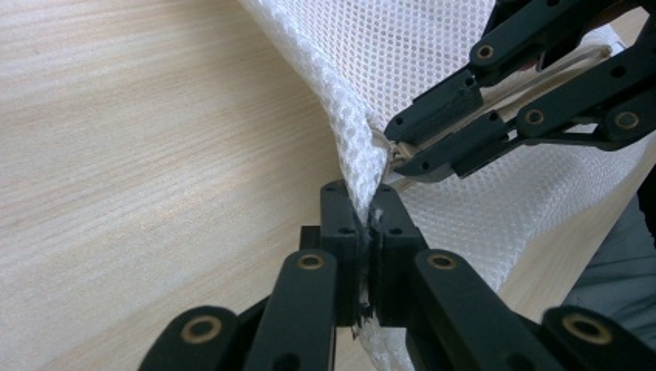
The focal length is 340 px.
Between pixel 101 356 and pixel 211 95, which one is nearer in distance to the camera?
pixel 101 356

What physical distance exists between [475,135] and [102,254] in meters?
0.130

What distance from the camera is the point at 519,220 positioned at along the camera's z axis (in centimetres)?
17.5

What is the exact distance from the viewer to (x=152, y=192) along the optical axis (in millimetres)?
120

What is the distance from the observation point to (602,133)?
10.2cm

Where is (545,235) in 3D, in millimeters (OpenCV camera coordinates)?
(125, 29, 192)

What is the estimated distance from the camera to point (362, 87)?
6.81 inches

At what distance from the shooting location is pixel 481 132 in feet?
0.379

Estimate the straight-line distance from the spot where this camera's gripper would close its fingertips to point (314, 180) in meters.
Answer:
0.038

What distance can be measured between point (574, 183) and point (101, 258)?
243 millimetres

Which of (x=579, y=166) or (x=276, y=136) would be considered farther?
(x=579, y=166)

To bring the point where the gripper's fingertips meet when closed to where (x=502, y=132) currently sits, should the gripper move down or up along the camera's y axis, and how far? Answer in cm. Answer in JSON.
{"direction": "up", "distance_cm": 2.6}

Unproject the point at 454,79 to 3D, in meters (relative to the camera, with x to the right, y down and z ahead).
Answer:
(0.046, -0.039, 0.122)

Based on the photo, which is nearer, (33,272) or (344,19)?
(33,272)

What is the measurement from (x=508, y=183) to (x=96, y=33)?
20.7cm

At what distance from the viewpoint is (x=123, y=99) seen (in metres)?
0.128

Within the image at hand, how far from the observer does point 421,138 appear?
0.422 feet

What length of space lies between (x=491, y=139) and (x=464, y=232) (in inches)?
2.42

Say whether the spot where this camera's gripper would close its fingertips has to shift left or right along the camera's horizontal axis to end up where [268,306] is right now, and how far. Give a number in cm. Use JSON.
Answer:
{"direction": "left", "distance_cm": 2.0}

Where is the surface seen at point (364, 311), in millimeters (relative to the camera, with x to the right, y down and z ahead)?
(9, 31, 84)

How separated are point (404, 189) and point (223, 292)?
3.51 inches

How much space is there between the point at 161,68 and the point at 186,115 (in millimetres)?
24

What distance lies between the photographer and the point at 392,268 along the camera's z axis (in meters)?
0.077

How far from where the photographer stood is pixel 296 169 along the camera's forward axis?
0.476 ft

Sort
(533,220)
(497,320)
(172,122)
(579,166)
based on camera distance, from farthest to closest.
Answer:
(579,166) > (533,220) > (172,122) > (497,320)

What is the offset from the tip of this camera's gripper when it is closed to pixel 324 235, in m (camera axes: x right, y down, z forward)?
(-0.011, 0.004, -0.035)

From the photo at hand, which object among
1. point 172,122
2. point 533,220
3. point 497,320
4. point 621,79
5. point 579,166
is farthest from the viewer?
point 579,166
